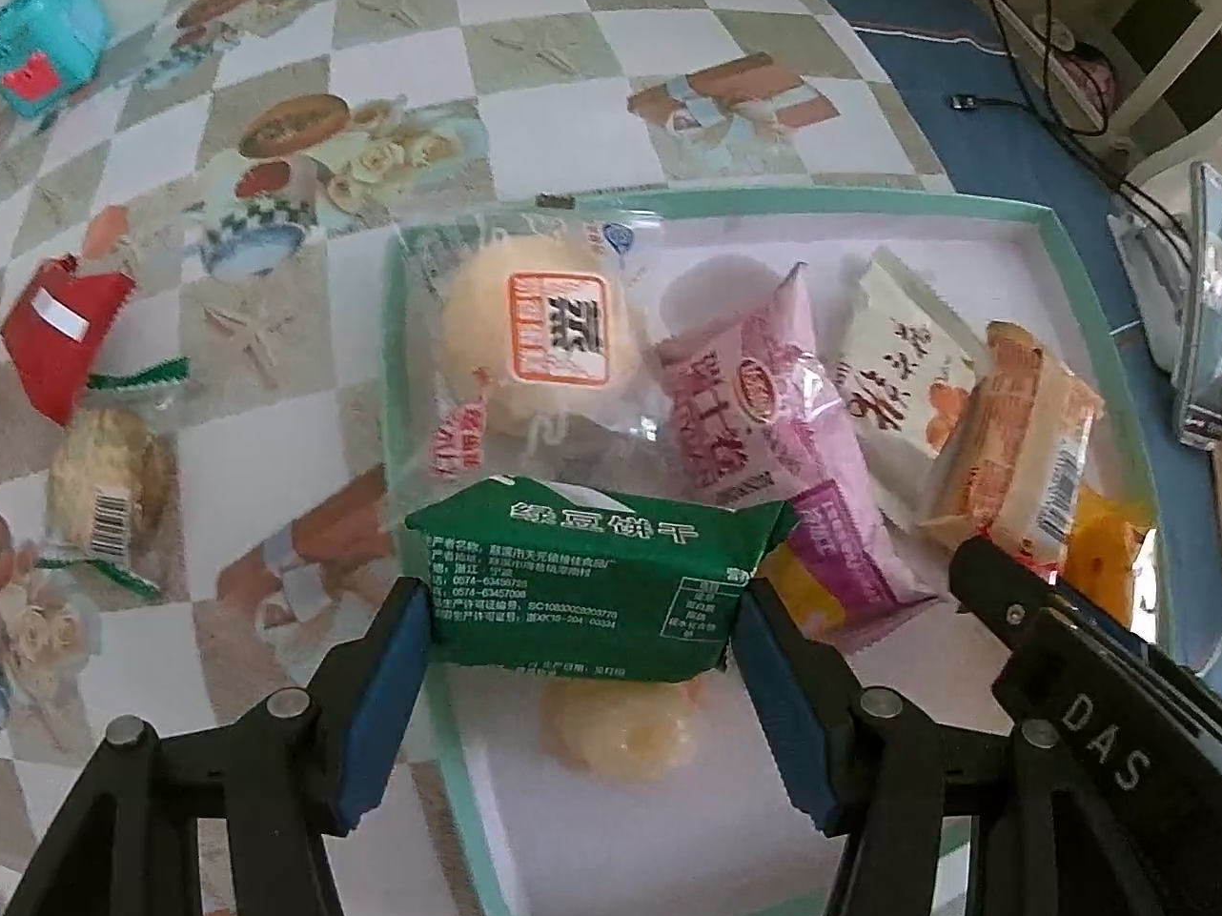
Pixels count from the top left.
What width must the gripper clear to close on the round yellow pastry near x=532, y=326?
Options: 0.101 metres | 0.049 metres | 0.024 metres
0.049 metres
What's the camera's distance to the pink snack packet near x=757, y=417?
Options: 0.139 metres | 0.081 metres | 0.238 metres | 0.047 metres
0.139 metres
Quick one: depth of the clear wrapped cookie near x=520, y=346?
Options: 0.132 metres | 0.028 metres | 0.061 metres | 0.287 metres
0.132 metres
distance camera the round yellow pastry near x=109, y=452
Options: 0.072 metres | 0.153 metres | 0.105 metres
0.153 metres
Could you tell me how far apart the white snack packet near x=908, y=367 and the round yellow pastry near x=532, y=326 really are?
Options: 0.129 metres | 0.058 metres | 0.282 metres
0.129 metres
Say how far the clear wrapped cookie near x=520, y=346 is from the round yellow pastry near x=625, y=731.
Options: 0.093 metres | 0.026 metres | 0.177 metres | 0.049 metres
0.093 metres
